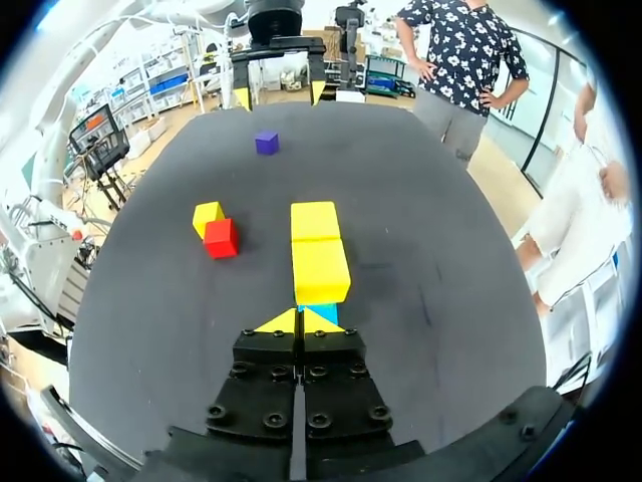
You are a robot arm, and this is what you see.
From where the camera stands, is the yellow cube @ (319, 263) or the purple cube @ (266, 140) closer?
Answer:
the yellow cube
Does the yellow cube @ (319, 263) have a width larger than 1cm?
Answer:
yes
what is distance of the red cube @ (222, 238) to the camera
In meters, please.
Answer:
about 0.20m
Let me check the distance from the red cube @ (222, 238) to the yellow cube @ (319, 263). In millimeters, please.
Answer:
about 130mm
